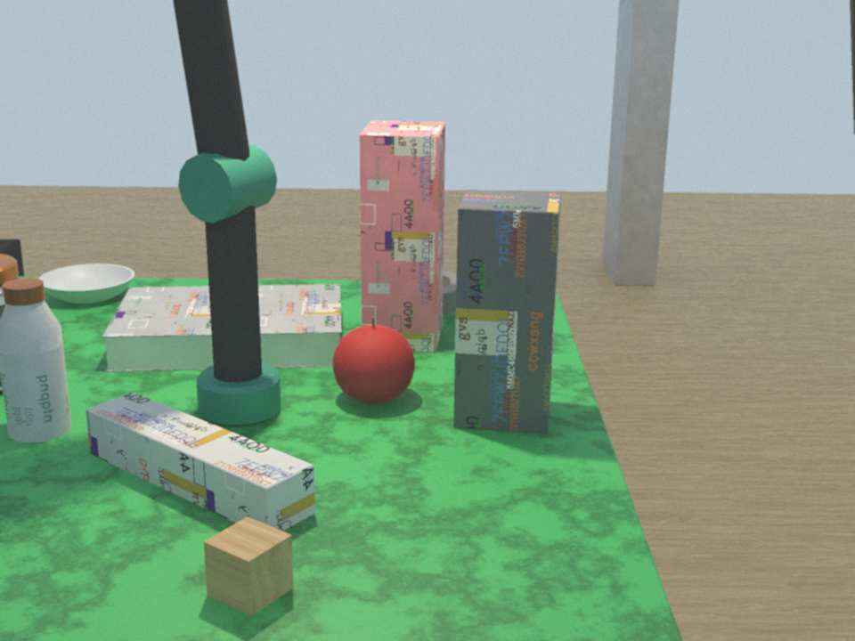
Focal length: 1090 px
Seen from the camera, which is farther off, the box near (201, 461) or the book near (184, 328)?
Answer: book
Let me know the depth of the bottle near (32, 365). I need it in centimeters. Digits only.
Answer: 84.1
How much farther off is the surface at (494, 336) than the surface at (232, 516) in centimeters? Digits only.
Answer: 11.8
